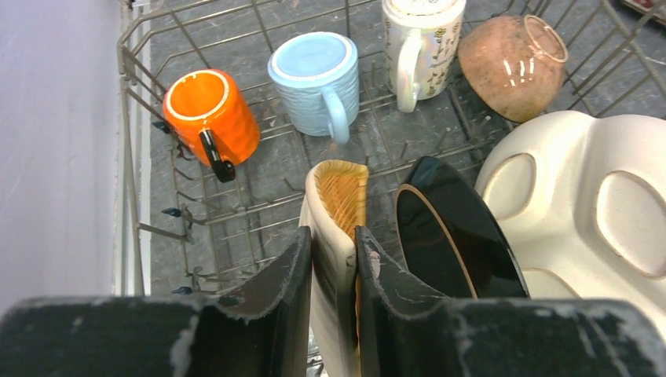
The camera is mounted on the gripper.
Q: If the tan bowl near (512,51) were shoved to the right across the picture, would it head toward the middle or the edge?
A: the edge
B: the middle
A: A
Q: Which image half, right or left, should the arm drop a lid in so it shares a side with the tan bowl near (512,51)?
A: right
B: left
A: A
